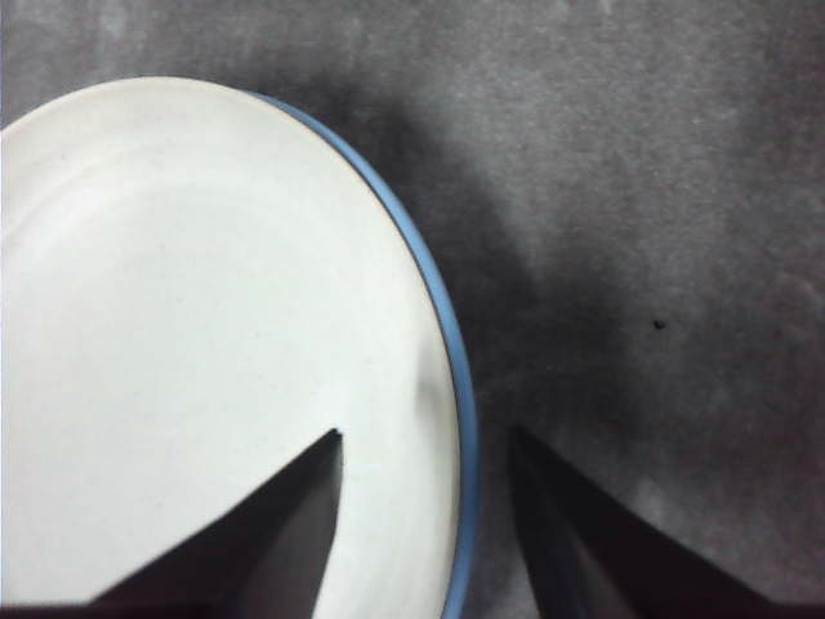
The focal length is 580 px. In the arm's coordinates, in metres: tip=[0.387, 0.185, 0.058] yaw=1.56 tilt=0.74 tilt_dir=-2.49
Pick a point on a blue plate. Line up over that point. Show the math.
Blue plate: at (455, 360)
Going straight down, the gripper lands at: (436, 446)
Gap right in the picture ≈ 0.008 m
Gap up in the picture ≈ 0.017 m
Picture right, in the arm's axes = (cos(yaw), sin(yaw)) = (cos(1.56), sin(1.56)) = (0.011, 1.000)
Picture up, in the arm's axes = (-sin(yaw), cos(yaw)) = (-1.000, 0.011)
Move = gap right × picture right + gap up × picture up = 0.008 × (0.011, 1.000) + 0.017 × (-1.000, 0.011) = (-0.017, 0.008) m
New position = tip + move = (0.387, 0.185) + (-0.017, 0.008) = (0.370, 0.193) m
Length of the move = √((-0.017)² + 0.008²) = 0.019 m
Lined up to begin with (within 0.02 m)? 0.019 < 0.02, so yes
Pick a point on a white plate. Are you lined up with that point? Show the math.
White plate: at (195, 295)
Going straight down, the gripper lands at: (436, 446)
Gap right in the picture ≈ -0.083 m
Gap up in the picture ≈ 0.041 m
Picture right, in the arm's axes = (cos(yaw), sin(yaw)) = (cos(1.56), sin(1.56)) = (0.011, 1.000)
Picture up, in the arm's axes = (-sin(yaw), cos(yaw)) = (-1.000, 0.011)
Move = gap right × picture right + gap up × picture up = -0.083 × (0.011, 1.000) + 0.041 × (-1.000, 0.011) = (-0.042, -0.083) m
New position = tip + move = (0.387, 0.185) + (-0.042, -0.083) = (0.345, 0.102) m
Length of the move = √((-0.042)² + (-0.083)²) = 0.093 m
Lined up (within 0.02 m)? 0.093 ≥ 0.02, so no
